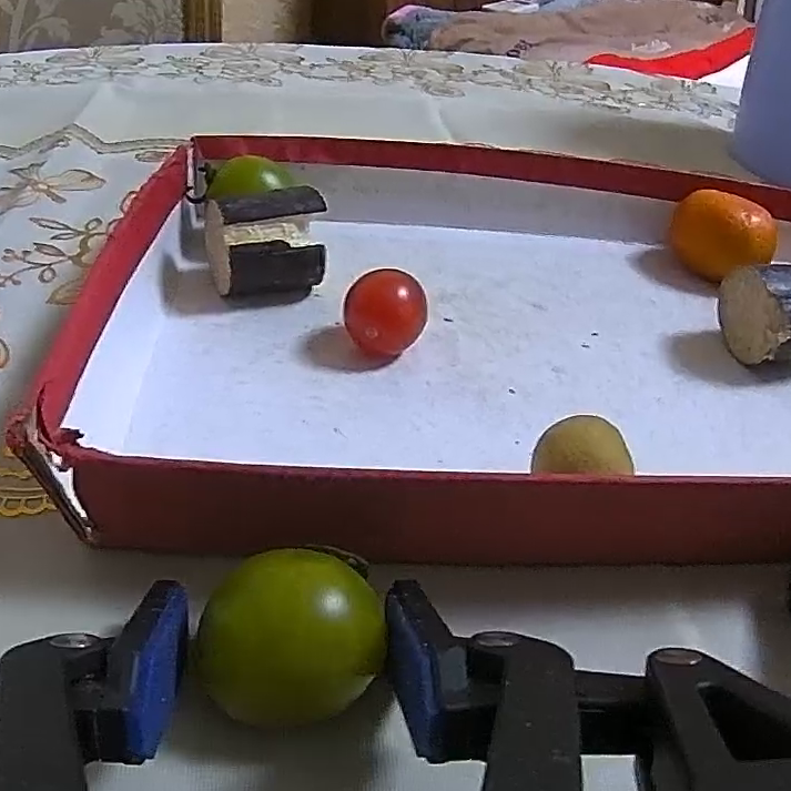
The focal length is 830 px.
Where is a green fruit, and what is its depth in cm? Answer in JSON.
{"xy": [291, 638], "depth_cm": 12.8}
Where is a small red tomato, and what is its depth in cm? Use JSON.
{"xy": [383, 308], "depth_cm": 24.4}
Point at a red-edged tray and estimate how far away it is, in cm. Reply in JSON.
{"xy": [180, 418], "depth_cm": 22.7}
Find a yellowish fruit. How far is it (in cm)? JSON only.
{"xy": [580, 443], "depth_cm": 18.4}
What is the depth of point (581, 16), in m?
1.292
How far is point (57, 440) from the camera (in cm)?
16.4
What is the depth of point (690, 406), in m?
0.237
